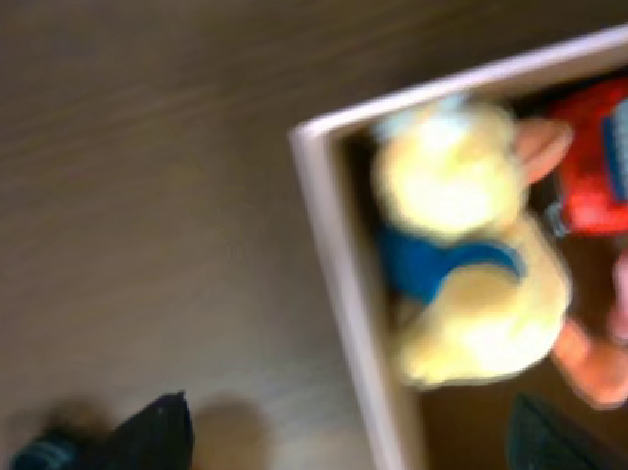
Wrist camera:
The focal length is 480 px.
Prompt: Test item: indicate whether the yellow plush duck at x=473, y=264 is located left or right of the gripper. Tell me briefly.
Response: In this image, the yellow plush duck at x=473, y=264 sits on the gripper's right.

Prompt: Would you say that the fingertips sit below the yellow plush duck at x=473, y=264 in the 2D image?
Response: Yes.

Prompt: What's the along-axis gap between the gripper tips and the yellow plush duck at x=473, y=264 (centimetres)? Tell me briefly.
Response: The axial distance from the jaws to the yellow plush duck at x=473, y=264 is 6.2 cm.

